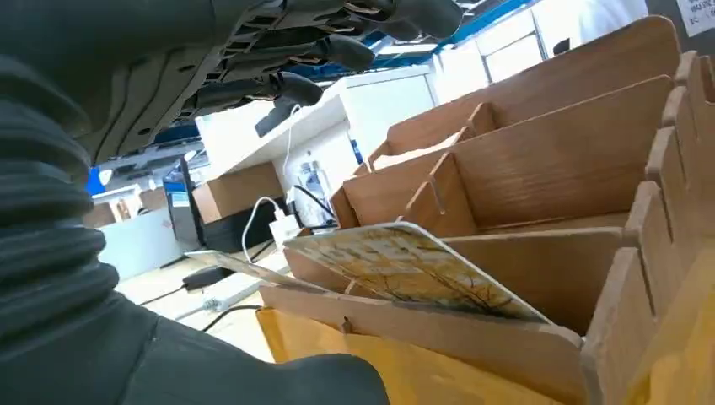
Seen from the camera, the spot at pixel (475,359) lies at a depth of four inches.
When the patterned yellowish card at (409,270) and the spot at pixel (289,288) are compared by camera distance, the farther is the spot at pixel (289,288).
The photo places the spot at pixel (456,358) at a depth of four inches.
